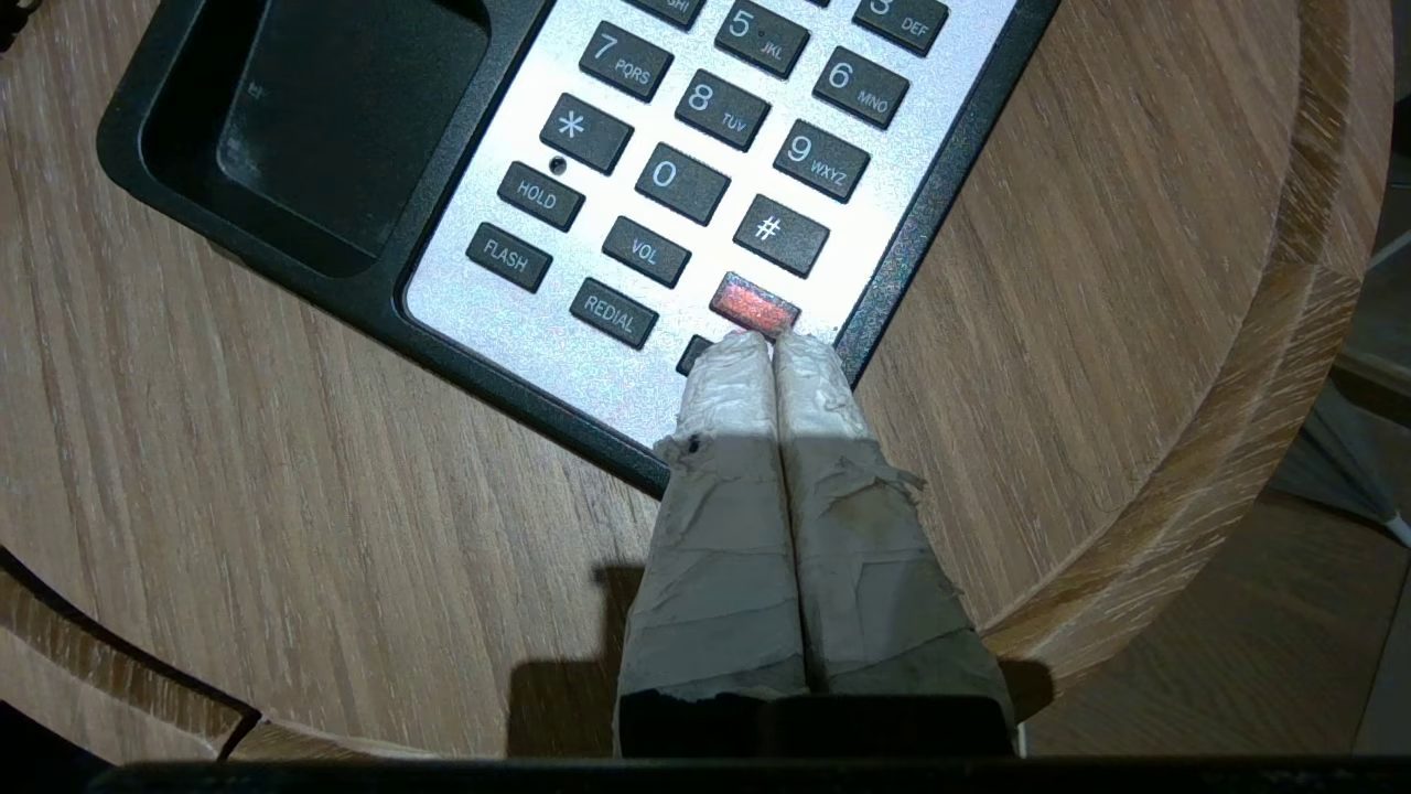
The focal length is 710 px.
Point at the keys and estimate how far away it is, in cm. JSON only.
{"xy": [707, 167], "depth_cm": 12.7}
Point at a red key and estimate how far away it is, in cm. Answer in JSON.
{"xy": [755, 303], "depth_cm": 12.7}
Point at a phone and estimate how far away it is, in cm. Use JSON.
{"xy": [330, 167], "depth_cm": 14.0}
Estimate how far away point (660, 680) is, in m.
0.069
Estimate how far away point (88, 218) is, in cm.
16.2
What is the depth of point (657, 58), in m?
0.128
